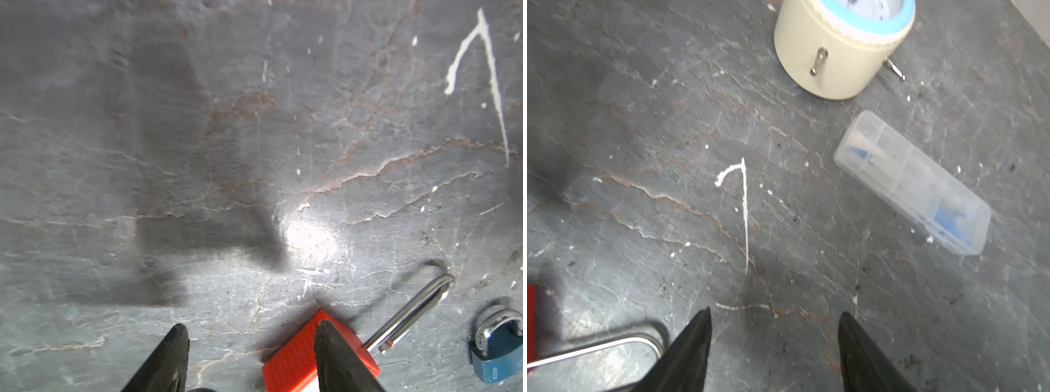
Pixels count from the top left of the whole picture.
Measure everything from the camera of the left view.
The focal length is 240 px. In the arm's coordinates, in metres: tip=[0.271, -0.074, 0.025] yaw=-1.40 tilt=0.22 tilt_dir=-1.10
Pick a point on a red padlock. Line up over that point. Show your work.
Red padlock: at (292, 363)
Where the gripper would land: (240, 300)
Gap right in the picture ≈ 0.023 m
Gap up in the picture ≈ -0.034 m
Picture right, in the arm's axes = (cos(yaw), sin(yaw)) = (cos(-1.40), sin(-1.40)) = (0.170, -0.985)
Picture up, in the arm's axes = (-sin(yaw), cos(yaw)) = (0.985, 0.170)
Move = gap right * picture right + gap up * picture up = 0.023 * (0.170, -0.985) + (-0.034) * (0.985, 0.170) = (-0.030, -0.028) m
Target = tip + move = (0.271, -0.074) + (-0.030, -0.028) = (0.241, -0.102) m
Distance to move = sqrt((-0.030)^2 + (-0.028)^2) = 0.041 m
Lined up before moving (within 0.02 m)? 0.041 >= 0.02, so no
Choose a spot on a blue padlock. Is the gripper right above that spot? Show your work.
Blue padlock: at (499, 354)
Where the gripper would land: (240, 300)
Gap right in the picture ≈ 0.173 m
Gap up in the picture ≈ -0.068 m
Picture right, in the arm's axes = (cos(yaw), sin(yaw)) = (cos(-1.40), sin(-1.40)) = (0.170, -0.985)
Picture up, in the arm's axes = (-sin(yaw), cos(yaw)) = (0.985, 0.170)
Move = gap right * picture right + gap up * picture up = 0.173 * (0.170, -0.985) + (-0.068) * (0.985, 0.170) = (-0.038, -0.182) m
Target = tip + move = (0.271, -0.074) + (-0.038, -0.182) = (0.233, -0.256) m
Distance to move = sqrt((-0.038)^2 + (-0.182)^2) = 0.186 m
Lined up (within 0.02 m)? 0.186 >= 0.02, so no
